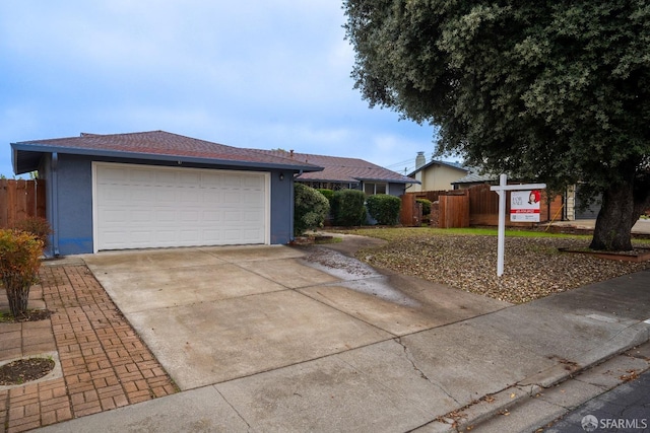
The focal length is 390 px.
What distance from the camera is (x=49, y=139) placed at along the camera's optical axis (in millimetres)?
9125

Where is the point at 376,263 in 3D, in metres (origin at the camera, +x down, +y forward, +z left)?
(1.09, 8.98, -1.19)

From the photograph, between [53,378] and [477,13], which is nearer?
[53,378]

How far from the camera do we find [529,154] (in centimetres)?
857

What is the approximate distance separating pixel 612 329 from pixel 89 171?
10.4m

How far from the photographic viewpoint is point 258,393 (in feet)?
10.6

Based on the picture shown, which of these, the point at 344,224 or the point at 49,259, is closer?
the point at 49,259

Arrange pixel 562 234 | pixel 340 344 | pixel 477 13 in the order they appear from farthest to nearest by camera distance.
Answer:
1. pixel 562 234
2. pixel 477 13
3. pixel 340 344

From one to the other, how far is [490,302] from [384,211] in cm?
1335

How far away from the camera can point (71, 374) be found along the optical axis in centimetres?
342

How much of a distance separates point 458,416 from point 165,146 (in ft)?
32.5

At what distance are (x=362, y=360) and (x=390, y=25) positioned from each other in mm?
6948

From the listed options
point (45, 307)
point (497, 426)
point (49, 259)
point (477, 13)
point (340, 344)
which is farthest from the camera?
point (49, 259)

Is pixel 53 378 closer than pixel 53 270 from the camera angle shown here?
Yes

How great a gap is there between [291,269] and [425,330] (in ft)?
12.4

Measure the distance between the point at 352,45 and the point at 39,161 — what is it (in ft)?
29.2

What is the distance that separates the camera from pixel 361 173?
22.8 m

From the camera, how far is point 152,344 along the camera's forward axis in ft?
13.6

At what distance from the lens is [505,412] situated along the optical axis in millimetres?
3227

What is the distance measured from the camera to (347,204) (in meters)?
17.8

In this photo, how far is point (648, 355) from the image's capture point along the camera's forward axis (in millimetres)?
4445

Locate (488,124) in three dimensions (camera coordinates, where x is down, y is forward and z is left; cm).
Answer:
(-200, 835, -353)

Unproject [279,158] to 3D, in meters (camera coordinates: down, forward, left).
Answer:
(-1.80, 12.00, 1.41)
